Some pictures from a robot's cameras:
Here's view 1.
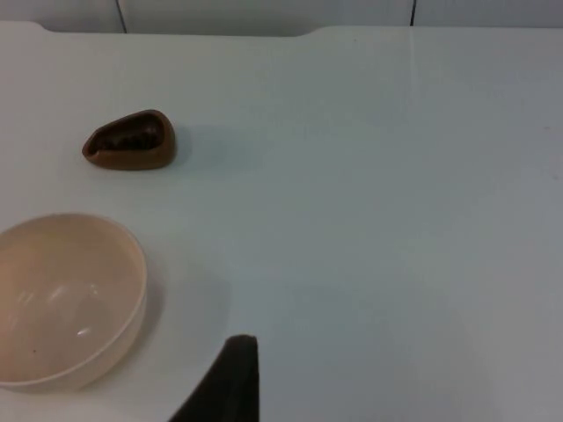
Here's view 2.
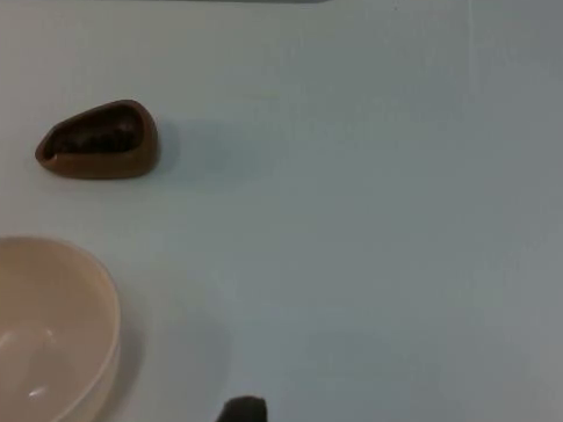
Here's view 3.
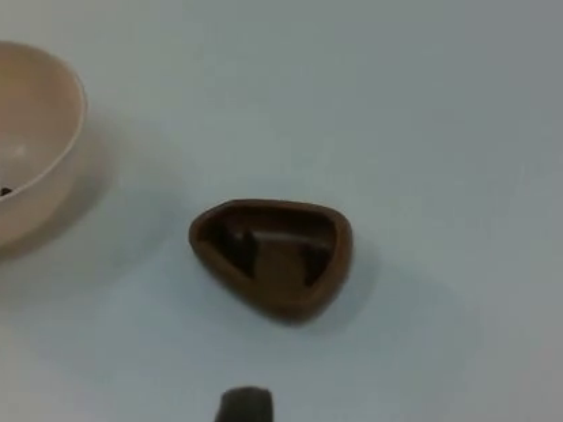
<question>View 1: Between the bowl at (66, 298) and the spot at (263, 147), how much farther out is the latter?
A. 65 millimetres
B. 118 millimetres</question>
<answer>B</answer>
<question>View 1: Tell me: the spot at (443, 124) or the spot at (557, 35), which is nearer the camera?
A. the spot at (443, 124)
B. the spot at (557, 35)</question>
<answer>A</answer>
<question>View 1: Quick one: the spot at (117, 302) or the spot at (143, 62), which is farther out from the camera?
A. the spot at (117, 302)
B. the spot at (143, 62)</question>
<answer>B</answer>
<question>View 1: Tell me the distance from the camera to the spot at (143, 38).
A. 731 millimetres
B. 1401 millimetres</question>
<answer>A</answer>
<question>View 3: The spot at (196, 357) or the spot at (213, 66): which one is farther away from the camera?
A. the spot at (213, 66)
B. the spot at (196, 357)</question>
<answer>A</answer>
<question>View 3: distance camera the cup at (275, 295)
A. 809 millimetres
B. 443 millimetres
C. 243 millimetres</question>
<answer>B</answer>
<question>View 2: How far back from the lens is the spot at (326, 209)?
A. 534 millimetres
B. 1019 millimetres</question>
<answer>A</answer>
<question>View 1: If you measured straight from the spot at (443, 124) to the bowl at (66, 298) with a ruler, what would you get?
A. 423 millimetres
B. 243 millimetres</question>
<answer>A</answer>
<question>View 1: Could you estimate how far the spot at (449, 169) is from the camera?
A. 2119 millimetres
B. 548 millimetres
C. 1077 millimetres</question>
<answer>B</answer>
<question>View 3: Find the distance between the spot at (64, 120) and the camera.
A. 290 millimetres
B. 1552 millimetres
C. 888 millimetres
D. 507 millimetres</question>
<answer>D</answer>
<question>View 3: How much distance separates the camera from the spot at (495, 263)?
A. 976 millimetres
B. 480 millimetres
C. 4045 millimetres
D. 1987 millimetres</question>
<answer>B</answer>
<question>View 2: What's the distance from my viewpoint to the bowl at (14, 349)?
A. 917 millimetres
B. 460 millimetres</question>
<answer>B</answer>
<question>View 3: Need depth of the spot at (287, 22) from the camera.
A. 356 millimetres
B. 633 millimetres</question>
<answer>B</answer>
